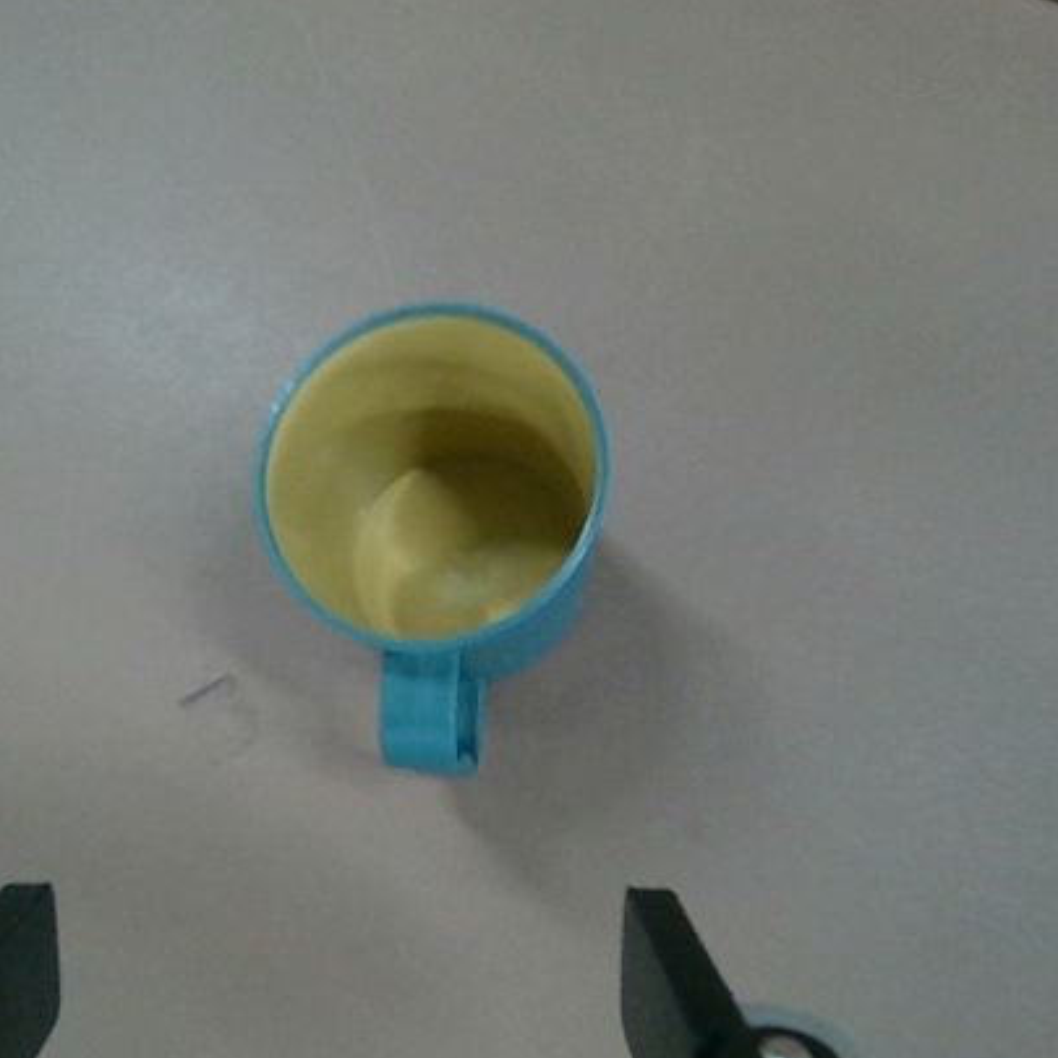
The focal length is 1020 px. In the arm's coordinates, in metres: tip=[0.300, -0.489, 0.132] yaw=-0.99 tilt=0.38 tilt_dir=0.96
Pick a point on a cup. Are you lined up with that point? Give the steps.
Cup: at (432, 466)
Spot straight below the gripper: (440, 898)
Error right in the picture ≈ 0.002 m
Error up in the picture ≈ 0.134 m
Picture right, in the arm's axes = (cos(yaw), sin(yaw)) = (cos(-0.99), sin(-0.99)) = (0.549, -0.836)
Picture up, in the arm's axes = (-sin(yaw), cos(yaw)) = (0.836, 0.549)
Move = error right × picture right + error up × picture up = 0.002 × (0.549, -0.836) + 0.134 × (0.836, 0.549) = (0.113, 0.072) m
Target = tip + move = (0.300, -0.489) + (0.113, 0.072) = (0.413, -0.417) m
Length of the move = √(0.113² + 0.072²) = 0.134 m
Lined up (within 0.02 m)? 0.134 ≥ 0.02, so no
